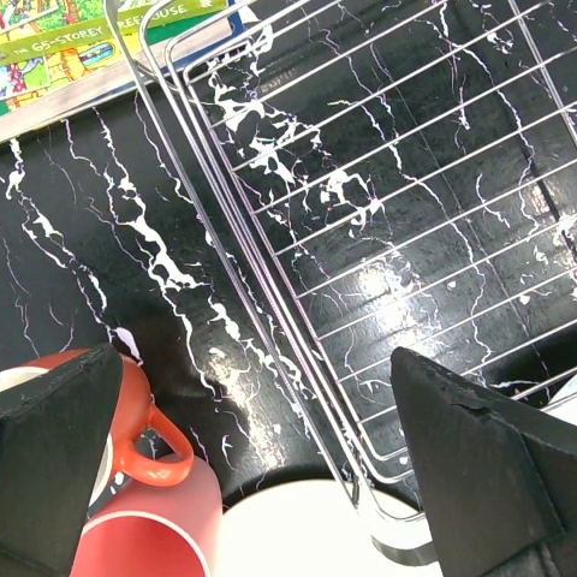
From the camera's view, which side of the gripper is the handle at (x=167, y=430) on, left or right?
left
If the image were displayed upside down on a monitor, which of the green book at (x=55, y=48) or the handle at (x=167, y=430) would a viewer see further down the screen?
the green book
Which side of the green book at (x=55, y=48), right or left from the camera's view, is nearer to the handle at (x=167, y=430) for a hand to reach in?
right
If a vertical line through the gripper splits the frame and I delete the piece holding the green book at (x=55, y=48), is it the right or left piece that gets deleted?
left
